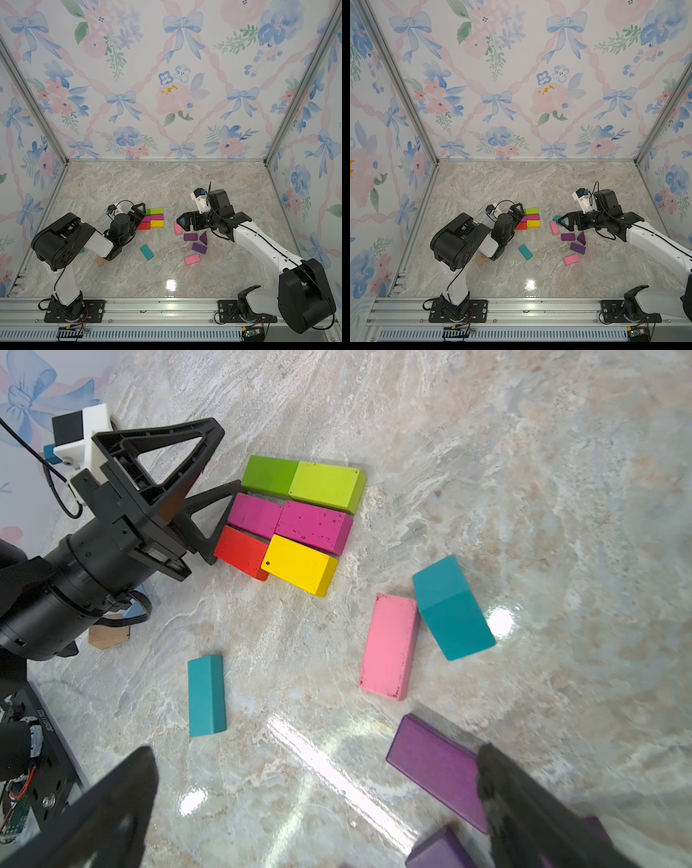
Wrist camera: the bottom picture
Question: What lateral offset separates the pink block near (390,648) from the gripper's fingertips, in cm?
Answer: Right: 4.3 centimeters.

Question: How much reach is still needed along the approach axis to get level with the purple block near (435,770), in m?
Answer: 0.057 meters.

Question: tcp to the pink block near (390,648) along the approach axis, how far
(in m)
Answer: 0.106 meters.

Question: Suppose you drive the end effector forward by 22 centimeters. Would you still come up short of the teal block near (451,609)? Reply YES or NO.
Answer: NO.

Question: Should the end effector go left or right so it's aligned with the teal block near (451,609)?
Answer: Right.

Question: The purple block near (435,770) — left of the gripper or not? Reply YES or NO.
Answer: NO.

